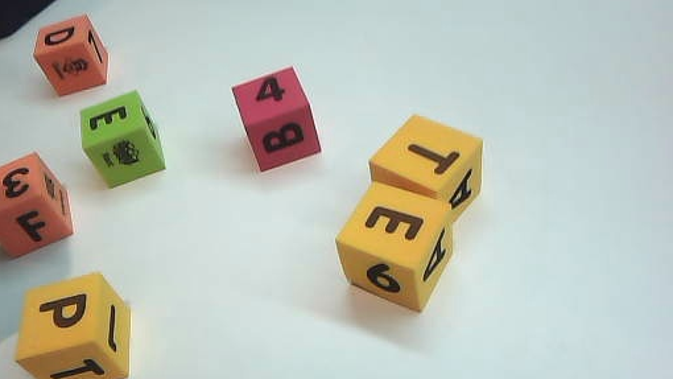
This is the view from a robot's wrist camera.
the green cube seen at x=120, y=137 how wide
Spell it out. Six centimetres.
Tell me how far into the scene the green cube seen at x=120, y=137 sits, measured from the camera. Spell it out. Forty-seven centimetres.
